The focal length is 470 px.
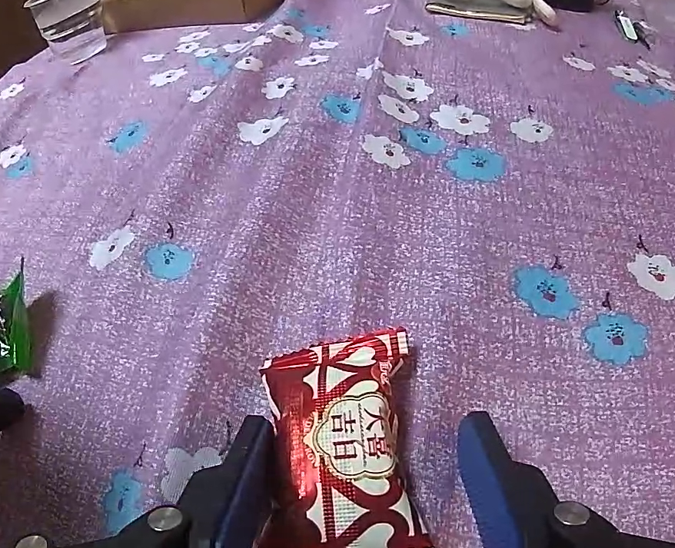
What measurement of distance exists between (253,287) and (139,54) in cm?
28.1

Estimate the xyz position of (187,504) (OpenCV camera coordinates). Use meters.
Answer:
(-0.029, 0.043, 0.078)

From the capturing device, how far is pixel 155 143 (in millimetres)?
230

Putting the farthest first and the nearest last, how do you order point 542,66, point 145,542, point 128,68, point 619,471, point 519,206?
point 128,68, point 542,66, point 519,206, point 619,471, point 145,542

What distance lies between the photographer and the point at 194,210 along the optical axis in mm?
192

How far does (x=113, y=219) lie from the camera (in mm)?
196

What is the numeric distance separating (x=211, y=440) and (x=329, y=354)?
4.3cm

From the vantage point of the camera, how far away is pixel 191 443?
127mm

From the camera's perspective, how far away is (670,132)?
209 mm

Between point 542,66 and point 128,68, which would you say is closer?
point 542,66

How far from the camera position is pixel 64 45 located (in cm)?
34.7

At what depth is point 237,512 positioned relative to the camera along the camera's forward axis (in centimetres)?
7.9

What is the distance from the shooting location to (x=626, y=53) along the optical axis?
0.911 ft

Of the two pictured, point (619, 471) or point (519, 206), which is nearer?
point (619, 471)

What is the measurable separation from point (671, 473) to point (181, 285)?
0.175 m

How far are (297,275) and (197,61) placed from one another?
0.698 feet

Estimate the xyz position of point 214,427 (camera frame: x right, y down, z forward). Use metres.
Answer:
(-0.036, 0.044, 0.130)

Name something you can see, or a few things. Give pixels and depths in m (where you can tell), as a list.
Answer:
- red-and-white snack packet (345,459): 0.104 m
- clear plastic cup (68,15)
